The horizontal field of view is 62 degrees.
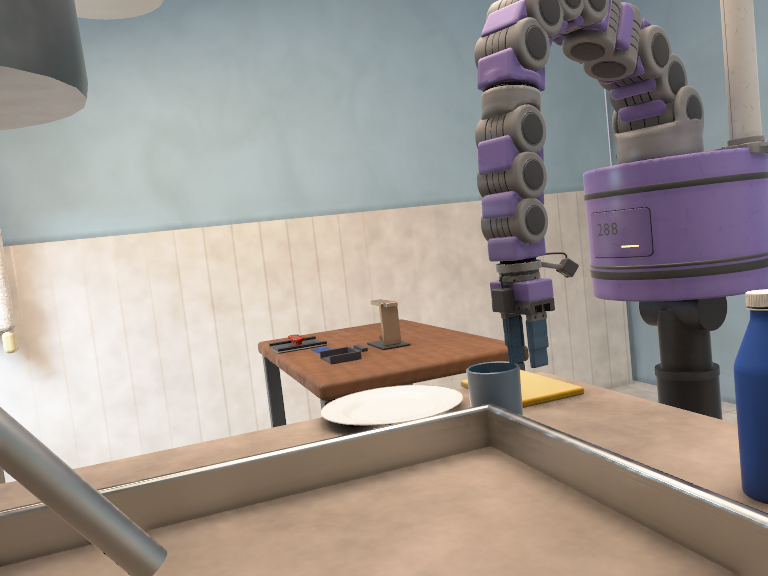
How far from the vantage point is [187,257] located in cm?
340.1

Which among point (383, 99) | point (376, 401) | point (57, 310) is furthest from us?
point (383, 99)

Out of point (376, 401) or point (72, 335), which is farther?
point (72, 335)

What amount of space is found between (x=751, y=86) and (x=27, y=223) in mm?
3143

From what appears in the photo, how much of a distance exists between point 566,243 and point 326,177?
1.653 m

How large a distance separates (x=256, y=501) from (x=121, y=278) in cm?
275.0

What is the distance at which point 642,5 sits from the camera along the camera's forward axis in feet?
13.160

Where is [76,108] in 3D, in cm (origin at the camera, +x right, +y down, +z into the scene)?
(-43.7, -25.5, 91.6)

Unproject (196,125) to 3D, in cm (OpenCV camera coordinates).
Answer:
(-99.8, -86.5, 343.2)

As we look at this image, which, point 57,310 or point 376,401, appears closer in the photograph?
point 376,401

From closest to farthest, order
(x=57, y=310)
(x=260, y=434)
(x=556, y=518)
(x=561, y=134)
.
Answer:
(x=556, y=518) → (x=260, y=434) → (x=57, y=310) → (x=561, y=134)

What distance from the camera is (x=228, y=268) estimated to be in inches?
136.86

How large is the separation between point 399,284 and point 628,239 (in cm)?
264.5

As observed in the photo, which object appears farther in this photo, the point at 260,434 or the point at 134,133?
the point at 134,133

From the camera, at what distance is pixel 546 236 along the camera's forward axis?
4.172 meters

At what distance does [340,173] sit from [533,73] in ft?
9.226

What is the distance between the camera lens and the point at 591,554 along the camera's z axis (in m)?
0.612

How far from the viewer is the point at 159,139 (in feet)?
11.055

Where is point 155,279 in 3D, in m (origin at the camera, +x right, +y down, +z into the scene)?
(-1.186, -0.044, 3.349)

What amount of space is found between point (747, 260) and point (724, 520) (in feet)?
2.415

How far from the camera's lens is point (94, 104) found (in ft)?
10.684

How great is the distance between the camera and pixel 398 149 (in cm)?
383.7

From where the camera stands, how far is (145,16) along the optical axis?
10.911 ft
